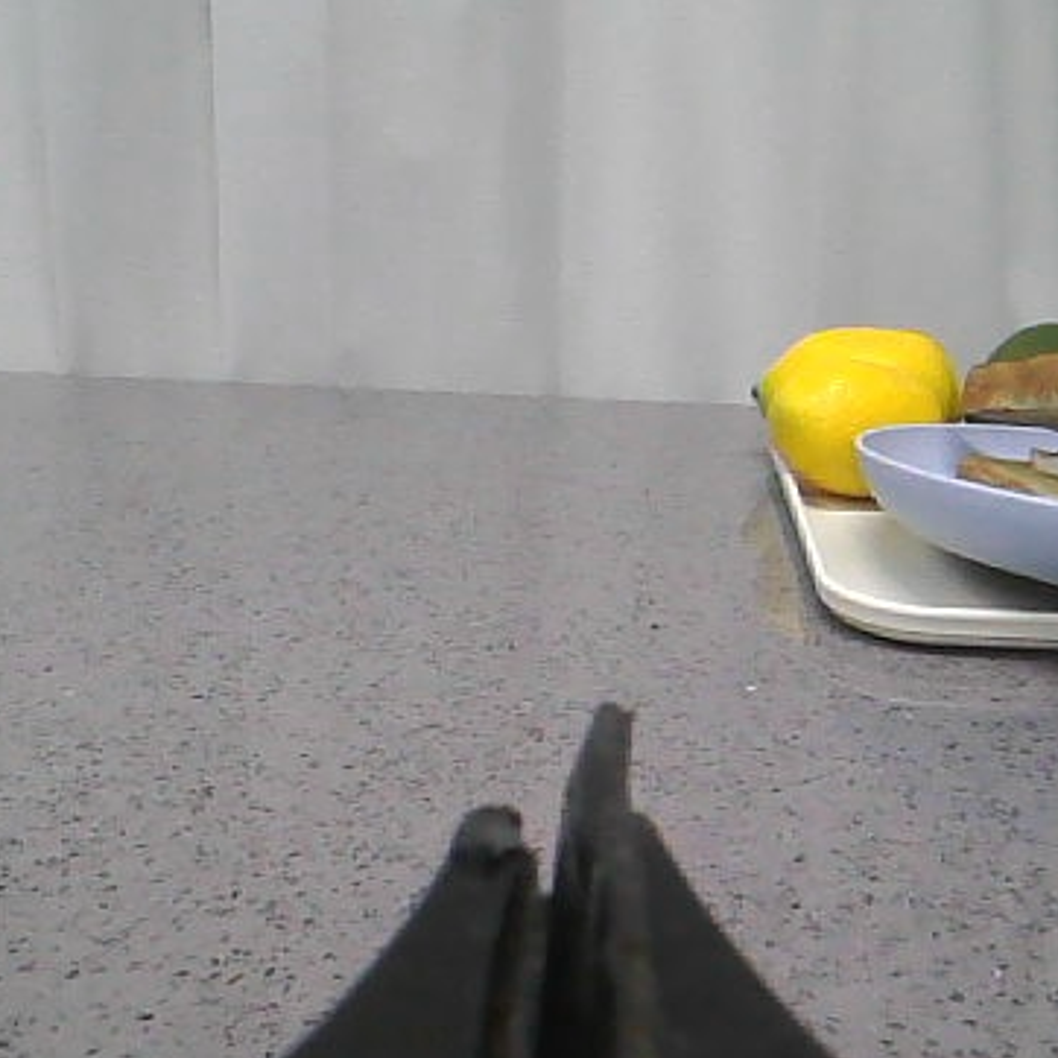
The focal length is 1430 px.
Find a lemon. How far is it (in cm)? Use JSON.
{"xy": [819, 401], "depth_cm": 57.3}
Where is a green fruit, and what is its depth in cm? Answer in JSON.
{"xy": [1053, 331], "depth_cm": 63.7}
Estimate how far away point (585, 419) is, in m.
0.742
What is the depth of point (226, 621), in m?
0.455
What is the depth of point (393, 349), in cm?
78.2
